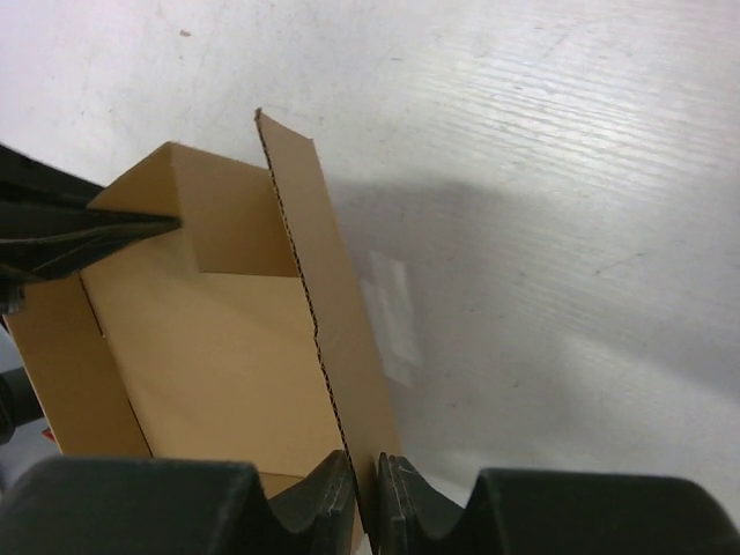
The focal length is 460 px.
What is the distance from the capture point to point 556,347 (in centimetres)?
21.1

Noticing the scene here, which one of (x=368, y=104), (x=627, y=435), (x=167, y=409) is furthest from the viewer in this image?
(x=167, y=409)

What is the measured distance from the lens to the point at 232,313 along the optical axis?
0.278m

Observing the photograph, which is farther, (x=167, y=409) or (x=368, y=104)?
(x=167, y=409)

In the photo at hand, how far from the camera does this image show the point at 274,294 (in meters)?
0.258

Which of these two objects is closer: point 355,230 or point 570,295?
point 570,295

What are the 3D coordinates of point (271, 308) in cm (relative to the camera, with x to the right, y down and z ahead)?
(-5.5, 1.8, 26.2)

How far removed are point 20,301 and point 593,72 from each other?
0.309 m

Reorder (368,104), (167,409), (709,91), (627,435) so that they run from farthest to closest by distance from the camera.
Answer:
(167,409), (368,104), (627,435), (709,91)

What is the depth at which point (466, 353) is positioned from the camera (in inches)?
9.36

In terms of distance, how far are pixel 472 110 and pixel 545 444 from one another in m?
0.166

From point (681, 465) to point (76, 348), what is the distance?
387mm

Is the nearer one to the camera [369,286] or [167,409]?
[369,286]

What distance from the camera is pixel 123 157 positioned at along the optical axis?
15.44 inches

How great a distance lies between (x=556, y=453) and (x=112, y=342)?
0.326 metres

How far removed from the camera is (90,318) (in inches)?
14.00

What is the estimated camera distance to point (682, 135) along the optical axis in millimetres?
172

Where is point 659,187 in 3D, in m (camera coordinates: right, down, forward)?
(0.116, -0.035, 0.179)

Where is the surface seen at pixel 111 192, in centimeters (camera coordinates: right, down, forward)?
(-12.2, -4.0, 21.6)

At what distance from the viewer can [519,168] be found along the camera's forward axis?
0.208 m

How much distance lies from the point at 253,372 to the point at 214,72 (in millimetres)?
206

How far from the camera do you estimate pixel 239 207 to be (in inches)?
7.76

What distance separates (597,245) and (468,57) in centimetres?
10.5
